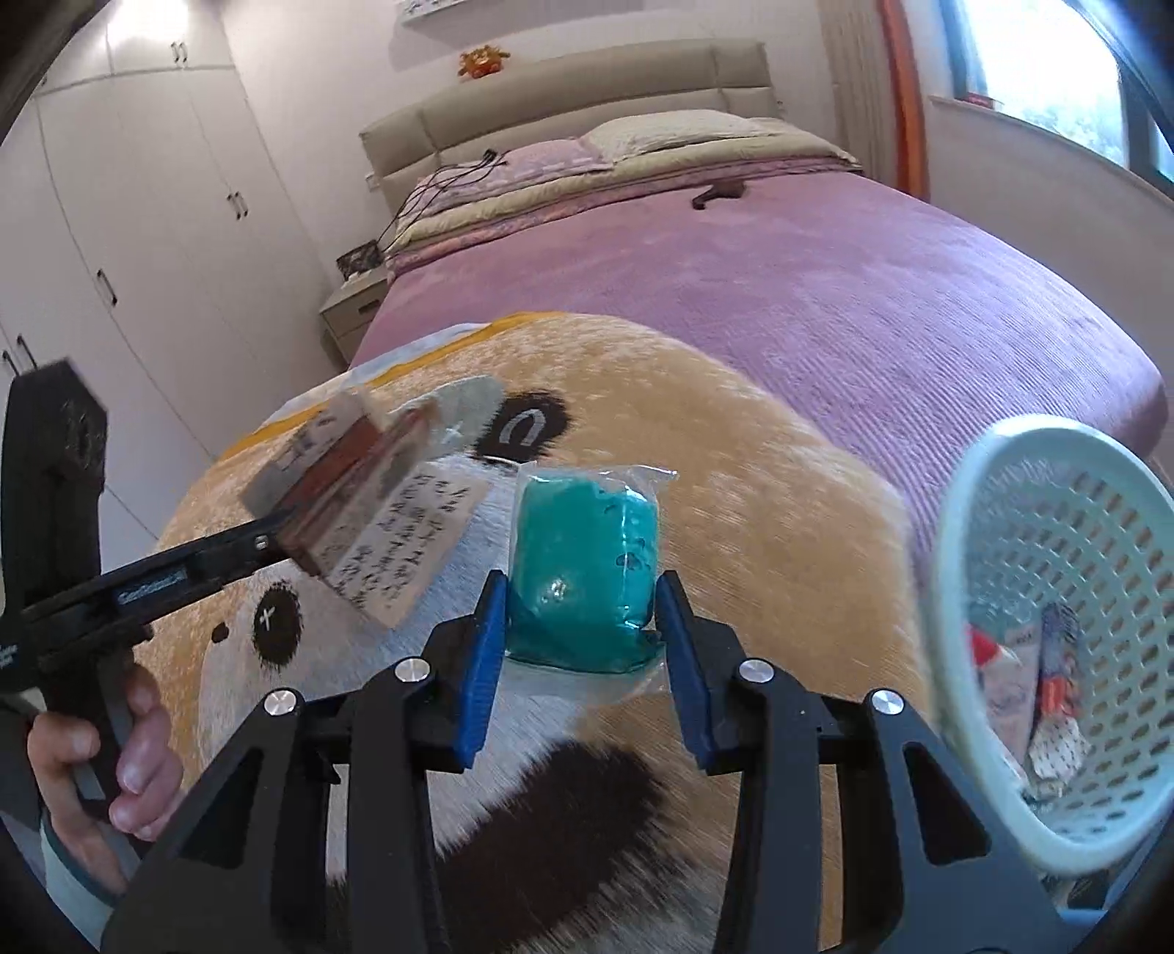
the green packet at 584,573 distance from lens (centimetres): 11.5
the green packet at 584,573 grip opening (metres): 0.041
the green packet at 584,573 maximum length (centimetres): 5.8
